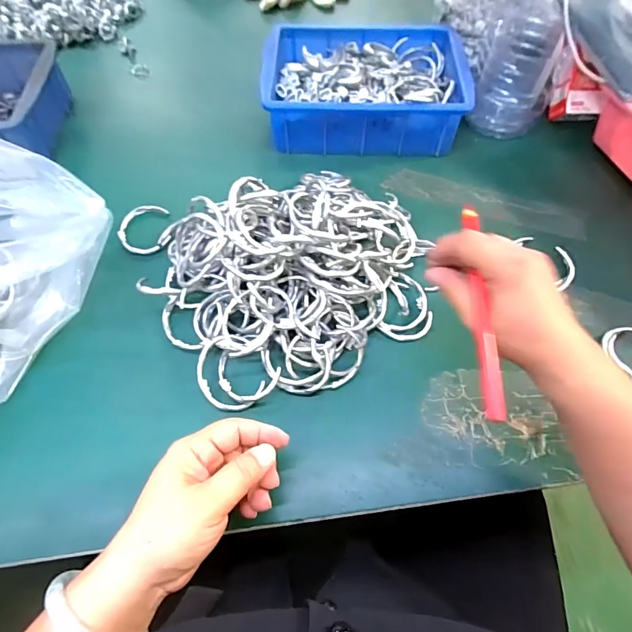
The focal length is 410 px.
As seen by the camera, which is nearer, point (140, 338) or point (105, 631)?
point (105, 631)

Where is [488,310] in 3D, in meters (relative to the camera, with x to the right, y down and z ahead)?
(0.117, -0.003, 0.277)

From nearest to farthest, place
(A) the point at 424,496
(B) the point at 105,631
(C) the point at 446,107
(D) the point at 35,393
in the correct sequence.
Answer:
(B) the point at 105,631 < (A) the point at 424,496 < (D) the point at 35,393 < (C) the point at 446,107

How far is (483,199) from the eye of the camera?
476mm

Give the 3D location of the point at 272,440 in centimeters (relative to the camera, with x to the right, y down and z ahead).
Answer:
(-3.1, 8.8, 29.0)

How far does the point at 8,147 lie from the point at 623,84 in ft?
1.865

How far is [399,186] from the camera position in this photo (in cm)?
49.2

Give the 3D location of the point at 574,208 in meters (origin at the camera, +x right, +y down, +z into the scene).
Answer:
(0.299, -0.124, 0.475)

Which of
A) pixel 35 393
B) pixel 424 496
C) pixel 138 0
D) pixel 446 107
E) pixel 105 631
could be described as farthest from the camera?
pixel 138 0

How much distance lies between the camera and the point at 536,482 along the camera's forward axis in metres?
0.327

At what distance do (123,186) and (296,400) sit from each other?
1.157 feet

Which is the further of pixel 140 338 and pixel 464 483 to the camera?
pixel 140 338

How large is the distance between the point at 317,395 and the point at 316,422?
23mm

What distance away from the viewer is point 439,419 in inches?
13.87

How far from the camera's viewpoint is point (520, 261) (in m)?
0.268

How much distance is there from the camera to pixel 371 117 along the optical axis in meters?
0.473

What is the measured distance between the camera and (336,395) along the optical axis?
1.191 ft

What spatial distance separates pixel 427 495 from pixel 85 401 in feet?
0.993

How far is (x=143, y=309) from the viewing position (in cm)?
39.7

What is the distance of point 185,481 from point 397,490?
0.549ft

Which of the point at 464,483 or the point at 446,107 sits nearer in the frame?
the point at 464,483

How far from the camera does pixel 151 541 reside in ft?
0.761

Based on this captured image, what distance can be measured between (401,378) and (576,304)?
195 millimetres
